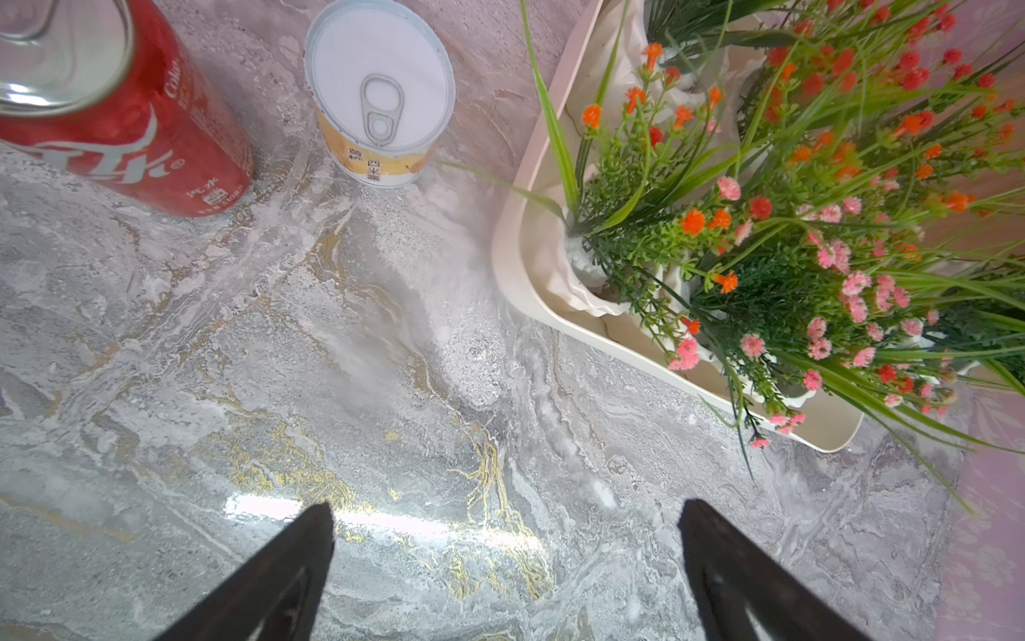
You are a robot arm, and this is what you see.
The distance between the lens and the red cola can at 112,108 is 0.113m.
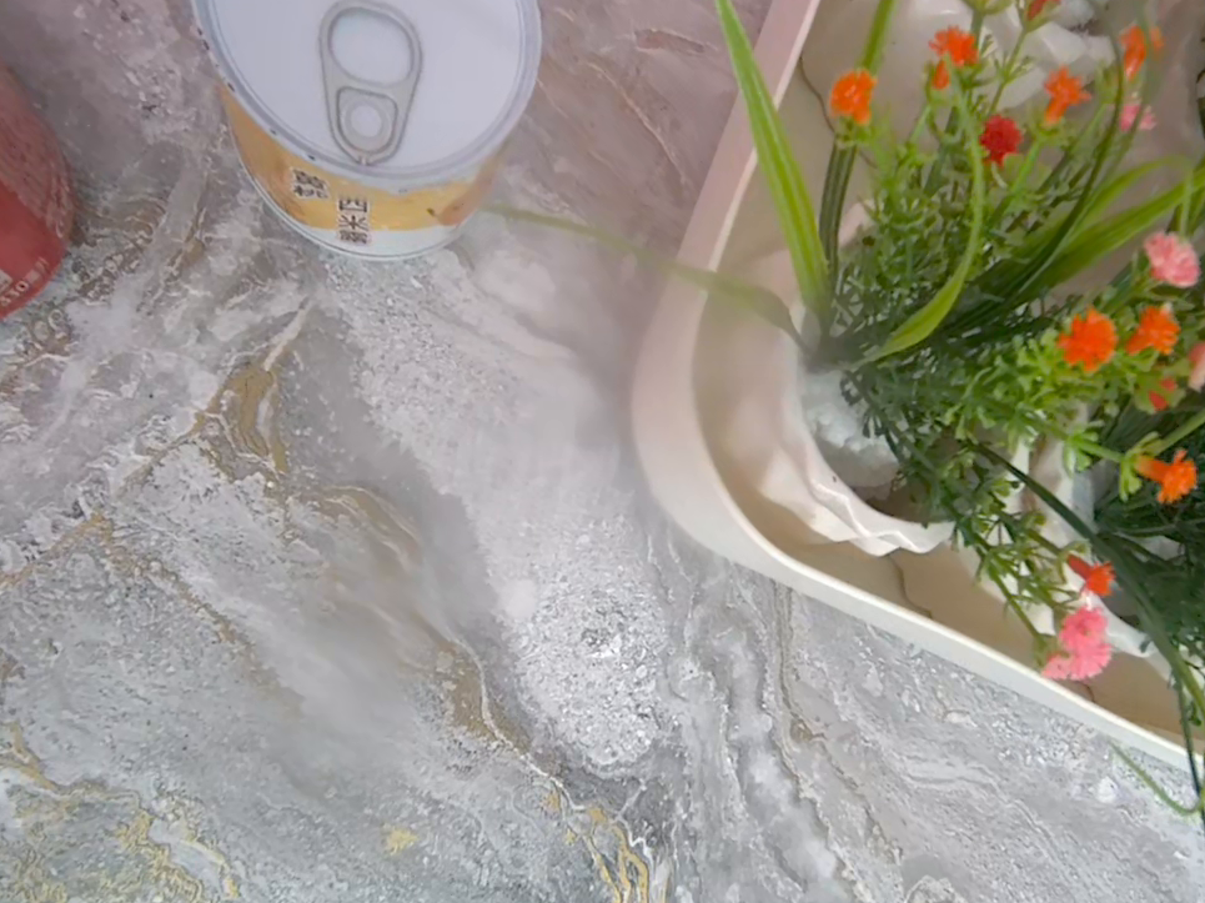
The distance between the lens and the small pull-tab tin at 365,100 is 0.190m.
